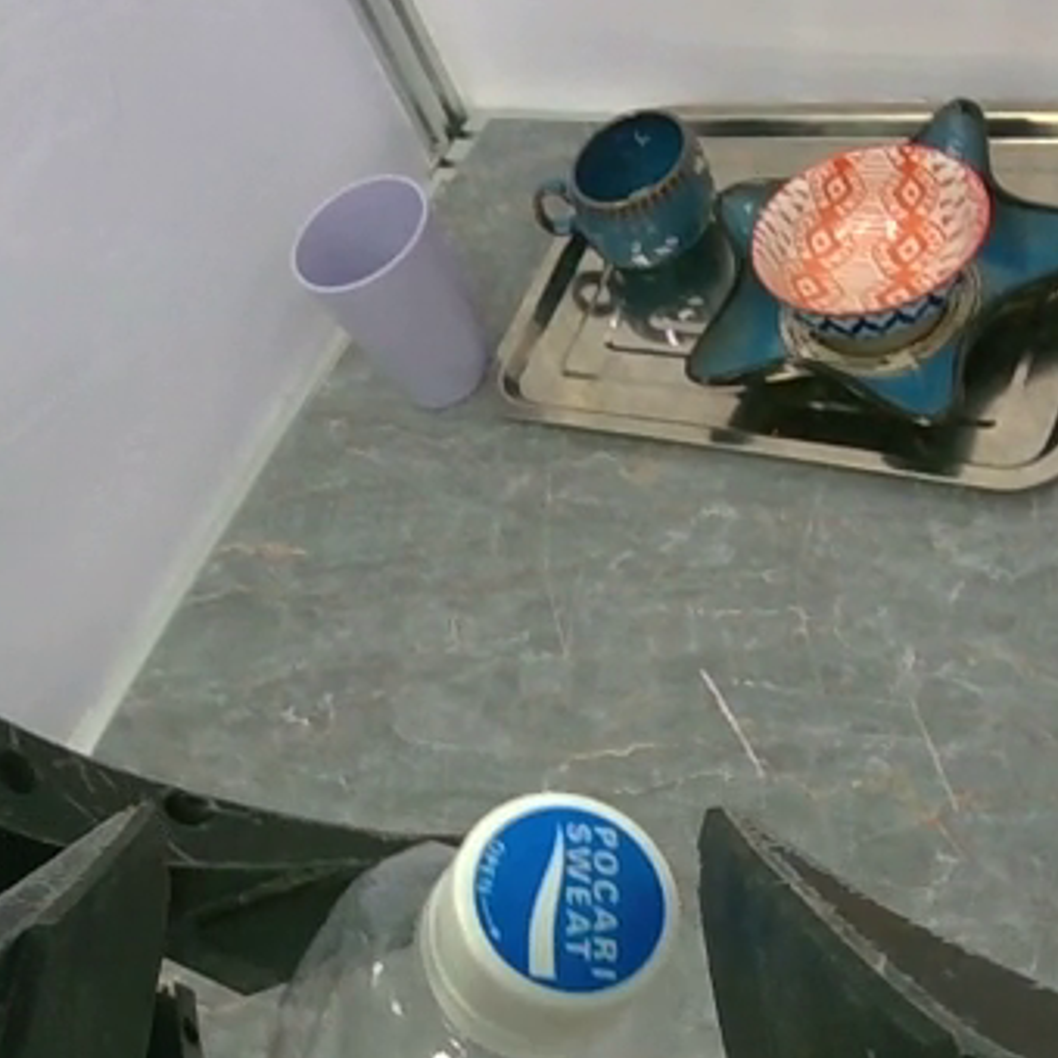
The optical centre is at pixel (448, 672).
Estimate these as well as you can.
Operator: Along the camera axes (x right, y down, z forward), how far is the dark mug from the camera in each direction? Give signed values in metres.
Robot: [0.110, -0.280, 0.713]
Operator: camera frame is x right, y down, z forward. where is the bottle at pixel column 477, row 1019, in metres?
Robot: [0.004, 0.046, 0.160]
